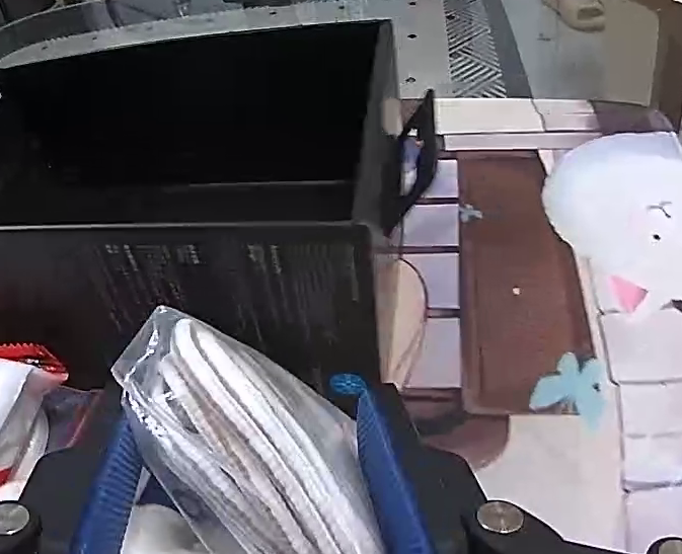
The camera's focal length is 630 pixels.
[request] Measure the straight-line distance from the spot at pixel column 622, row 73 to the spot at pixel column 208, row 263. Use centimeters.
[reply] 32.6 cm
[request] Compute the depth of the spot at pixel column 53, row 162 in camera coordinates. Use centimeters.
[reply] 26.6 cm
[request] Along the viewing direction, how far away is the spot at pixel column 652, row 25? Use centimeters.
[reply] 41.3 cm
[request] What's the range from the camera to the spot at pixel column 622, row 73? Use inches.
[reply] 14.0 in
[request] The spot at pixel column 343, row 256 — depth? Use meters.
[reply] 0.136 m
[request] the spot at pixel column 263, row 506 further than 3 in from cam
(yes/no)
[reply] yes
